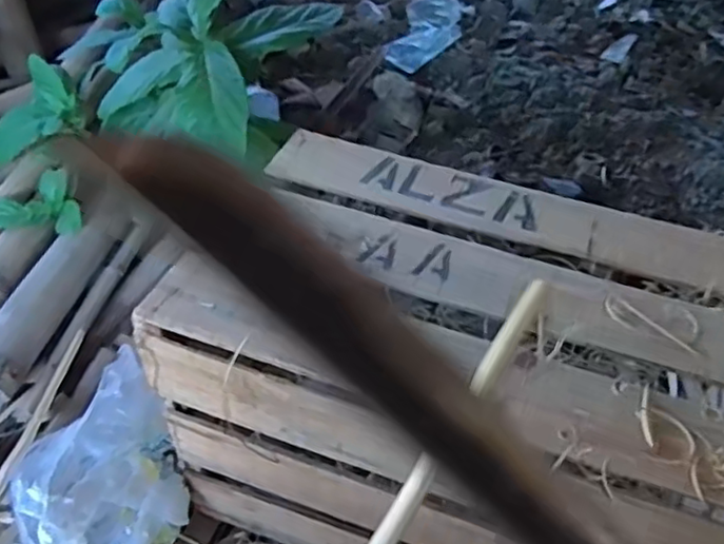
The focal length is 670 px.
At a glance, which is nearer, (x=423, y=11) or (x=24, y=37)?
(x=24, y=37)

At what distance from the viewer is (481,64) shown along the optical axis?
5.591 feet

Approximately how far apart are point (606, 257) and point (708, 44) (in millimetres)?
1301

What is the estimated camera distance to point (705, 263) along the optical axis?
0.675 meters

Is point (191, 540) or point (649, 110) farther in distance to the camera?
point (649, 110)

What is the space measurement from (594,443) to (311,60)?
1413 mm

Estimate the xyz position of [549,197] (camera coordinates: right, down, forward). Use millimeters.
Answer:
(212, -83, 747)

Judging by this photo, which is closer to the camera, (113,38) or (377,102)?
(113,38)

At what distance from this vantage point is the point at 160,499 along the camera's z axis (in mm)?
736

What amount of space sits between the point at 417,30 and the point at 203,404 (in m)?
1.419

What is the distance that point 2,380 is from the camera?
85.4 centimetres

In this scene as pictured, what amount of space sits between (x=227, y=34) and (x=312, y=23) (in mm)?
139

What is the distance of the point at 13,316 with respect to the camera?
0.918 meters

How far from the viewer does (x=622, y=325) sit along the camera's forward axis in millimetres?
600

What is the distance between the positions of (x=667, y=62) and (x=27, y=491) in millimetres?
1728

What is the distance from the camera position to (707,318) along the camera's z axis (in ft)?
1.979

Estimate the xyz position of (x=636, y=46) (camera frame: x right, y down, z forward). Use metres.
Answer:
(0.744, -0.609, 1.802)

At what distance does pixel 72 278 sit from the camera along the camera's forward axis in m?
0.983

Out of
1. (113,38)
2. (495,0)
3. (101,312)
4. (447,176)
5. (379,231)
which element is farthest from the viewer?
(495,0)

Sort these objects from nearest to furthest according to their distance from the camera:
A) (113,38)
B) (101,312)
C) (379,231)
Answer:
(379,231)
(101,312)
(113,38)

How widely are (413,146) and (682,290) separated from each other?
92.8 centimetres

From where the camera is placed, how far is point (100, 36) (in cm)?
133.8

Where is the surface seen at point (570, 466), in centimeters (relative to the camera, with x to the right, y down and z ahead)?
(16.4, 15.3, 51.2)
